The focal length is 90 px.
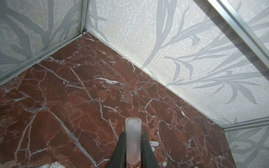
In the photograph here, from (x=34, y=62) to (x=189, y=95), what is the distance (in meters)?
0.795

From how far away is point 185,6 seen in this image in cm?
36.7

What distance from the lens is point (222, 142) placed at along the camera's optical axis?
62.0 centimetres

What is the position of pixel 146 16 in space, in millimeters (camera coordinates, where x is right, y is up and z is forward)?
(56, 280, 419)

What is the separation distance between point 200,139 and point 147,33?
60.6 cm

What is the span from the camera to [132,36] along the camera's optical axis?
1.617ft

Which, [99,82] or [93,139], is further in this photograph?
[99,82]

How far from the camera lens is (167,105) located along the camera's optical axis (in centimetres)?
52.0

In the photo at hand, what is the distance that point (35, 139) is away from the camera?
0.224 meters

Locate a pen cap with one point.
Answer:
[133,125]

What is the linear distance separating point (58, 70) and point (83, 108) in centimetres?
15.5

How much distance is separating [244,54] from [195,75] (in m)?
0.200

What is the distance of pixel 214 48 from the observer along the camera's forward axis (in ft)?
1.423

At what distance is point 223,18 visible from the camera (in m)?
0.335

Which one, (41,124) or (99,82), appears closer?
(41,124)

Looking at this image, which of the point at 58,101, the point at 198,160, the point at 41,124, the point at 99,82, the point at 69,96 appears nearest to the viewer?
the point at 41,124

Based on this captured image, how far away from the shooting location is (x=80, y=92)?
327 mm

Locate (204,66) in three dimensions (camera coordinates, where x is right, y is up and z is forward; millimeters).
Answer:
(371, 86, 499)
